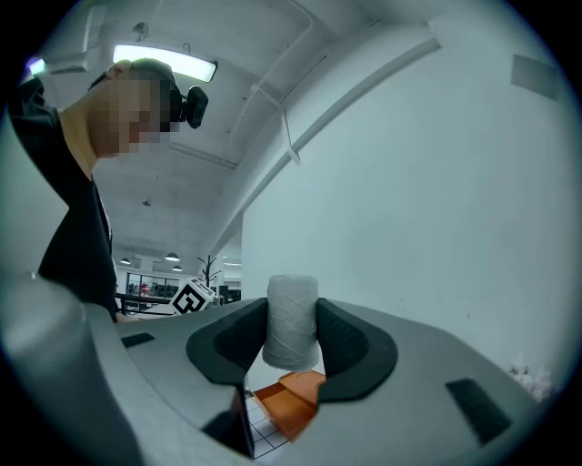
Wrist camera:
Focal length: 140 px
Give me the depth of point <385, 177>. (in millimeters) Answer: 456 millimeters
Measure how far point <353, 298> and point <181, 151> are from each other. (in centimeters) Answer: 307.4 centimeters
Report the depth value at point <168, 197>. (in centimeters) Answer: 307.8 centimeters
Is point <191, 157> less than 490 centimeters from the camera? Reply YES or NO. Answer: YES
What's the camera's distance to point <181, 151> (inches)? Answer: 71.3 inches
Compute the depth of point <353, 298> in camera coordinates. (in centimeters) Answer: 47.3 centimeters
